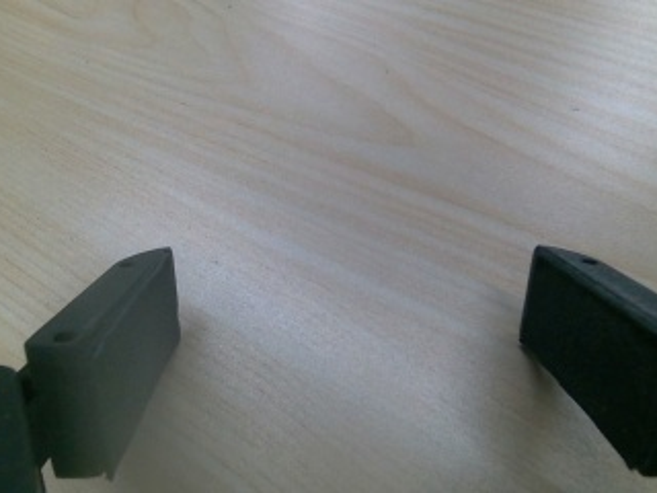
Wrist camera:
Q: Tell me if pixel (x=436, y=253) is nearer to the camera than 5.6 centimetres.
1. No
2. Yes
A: 1
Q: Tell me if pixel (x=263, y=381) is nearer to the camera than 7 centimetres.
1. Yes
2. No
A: 2
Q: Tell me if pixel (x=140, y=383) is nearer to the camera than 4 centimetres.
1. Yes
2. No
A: 2
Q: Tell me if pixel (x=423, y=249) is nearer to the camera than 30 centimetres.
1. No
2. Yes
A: 2
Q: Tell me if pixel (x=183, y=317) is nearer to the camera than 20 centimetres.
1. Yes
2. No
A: 1
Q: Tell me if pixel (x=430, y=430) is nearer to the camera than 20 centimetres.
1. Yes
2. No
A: 1
